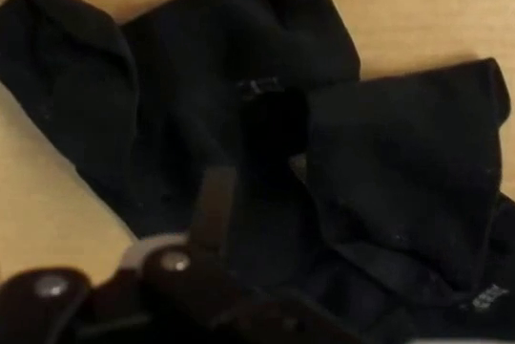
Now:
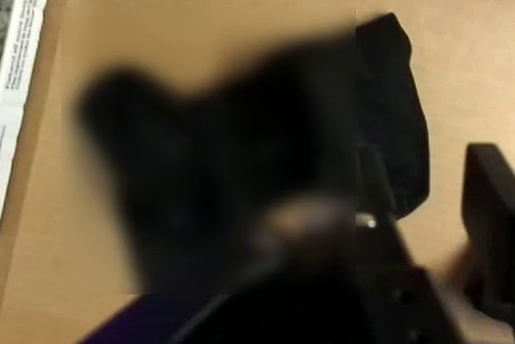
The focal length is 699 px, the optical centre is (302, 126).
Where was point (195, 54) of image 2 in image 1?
out of view
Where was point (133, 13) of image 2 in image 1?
out of view
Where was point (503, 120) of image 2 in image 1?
out of view
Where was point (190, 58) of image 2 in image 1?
out of view
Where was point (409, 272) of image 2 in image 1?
on the gripper
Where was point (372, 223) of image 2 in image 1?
on the gripper
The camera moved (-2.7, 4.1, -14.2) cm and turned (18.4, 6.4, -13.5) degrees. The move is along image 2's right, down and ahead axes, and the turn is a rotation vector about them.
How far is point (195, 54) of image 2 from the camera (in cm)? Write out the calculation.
In image 1: out of view, so can't triangulate
Depth by eye ~ 42.7 cm
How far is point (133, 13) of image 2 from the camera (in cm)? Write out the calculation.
In image 1: out of view, so can't triangulate
Depth by eye ~ 42.3 cm
